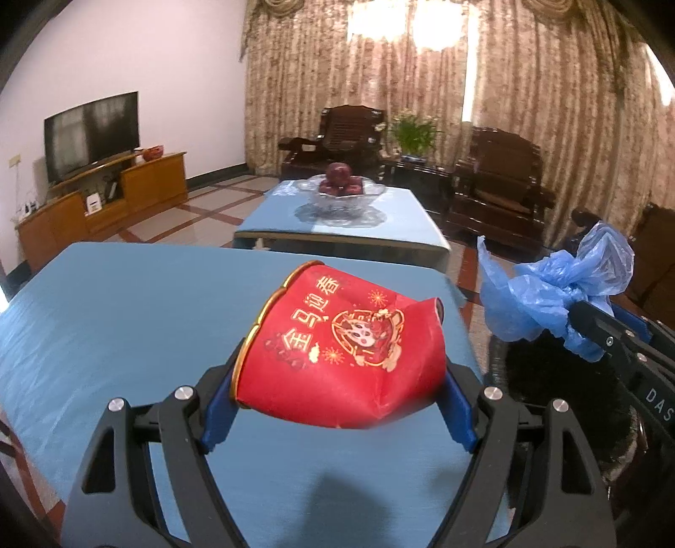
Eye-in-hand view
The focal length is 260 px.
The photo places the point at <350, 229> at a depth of 67 cm.
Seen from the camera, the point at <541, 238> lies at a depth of 150 cm.
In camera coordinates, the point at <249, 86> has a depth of 291 cm.
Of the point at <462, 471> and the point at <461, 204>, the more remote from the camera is the point at <461, 204>.
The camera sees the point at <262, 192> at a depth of 275 cm.
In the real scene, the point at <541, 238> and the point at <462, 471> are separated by 197 cm, point to point.
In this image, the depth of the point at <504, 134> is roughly 181 cm.
